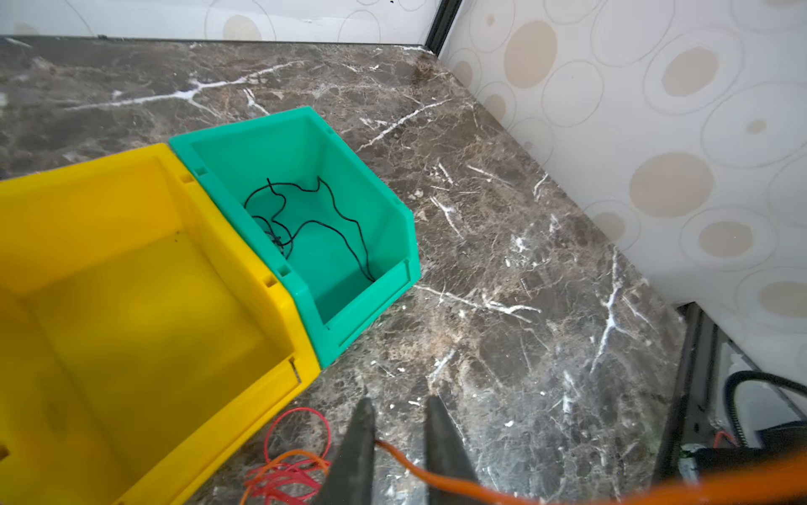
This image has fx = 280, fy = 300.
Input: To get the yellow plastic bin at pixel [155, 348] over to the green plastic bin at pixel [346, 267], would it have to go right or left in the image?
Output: Right
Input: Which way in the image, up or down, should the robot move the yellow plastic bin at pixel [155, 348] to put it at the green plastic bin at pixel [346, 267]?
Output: Up
